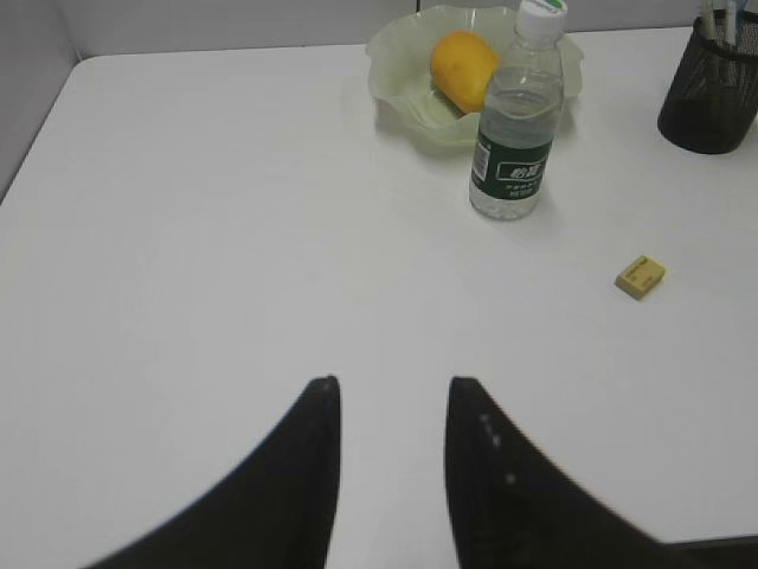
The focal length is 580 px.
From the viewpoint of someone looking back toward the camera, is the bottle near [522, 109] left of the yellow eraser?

No.

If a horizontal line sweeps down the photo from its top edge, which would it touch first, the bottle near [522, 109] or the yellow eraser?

The bottle.

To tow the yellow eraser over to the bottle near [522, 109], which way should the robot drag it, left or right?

Left.

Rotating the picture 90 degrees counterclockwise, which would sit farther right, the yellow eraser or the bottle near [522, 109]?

The yellow eraser.

